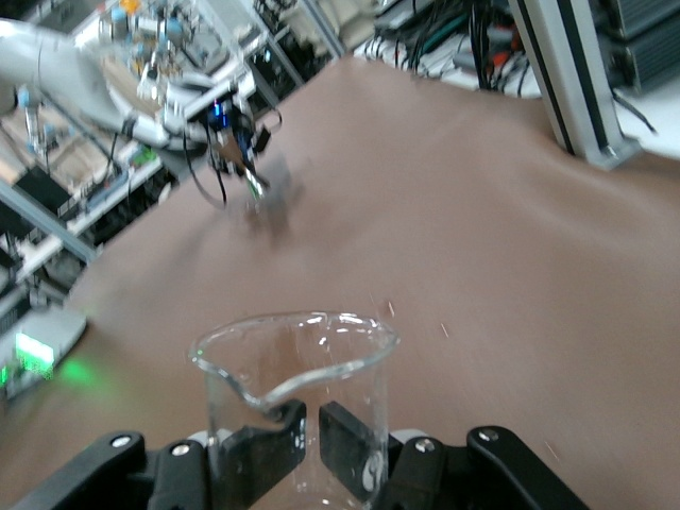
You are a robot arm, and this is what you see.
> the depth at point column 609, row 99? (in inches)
14.3 inches
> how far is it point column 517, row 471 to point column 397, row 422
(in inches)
9.9 inches
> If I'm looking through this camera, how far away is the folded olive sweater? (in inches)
Not visible
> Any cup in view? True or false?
True
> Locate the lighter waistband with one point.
No lighter waistband visible
